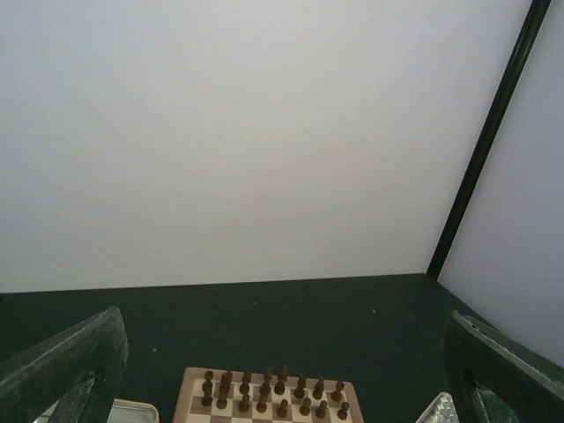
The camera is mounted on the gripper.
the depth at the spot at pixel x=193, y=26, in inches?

Depth: 24.8 inches.

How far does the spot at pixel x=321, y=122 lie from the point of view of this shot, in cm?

It's 79.7 centimeters away.

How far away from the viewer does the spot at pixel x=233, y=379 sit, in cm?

Approximately 56.7 centimeters.

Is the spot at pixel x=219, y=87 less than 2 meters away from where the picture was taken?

Yes

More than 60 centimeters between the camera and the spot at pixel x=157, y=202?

Yes

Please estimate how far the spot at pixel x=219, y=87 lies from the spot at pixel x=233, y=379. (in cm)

About 54.2 centimeters, straight-line.

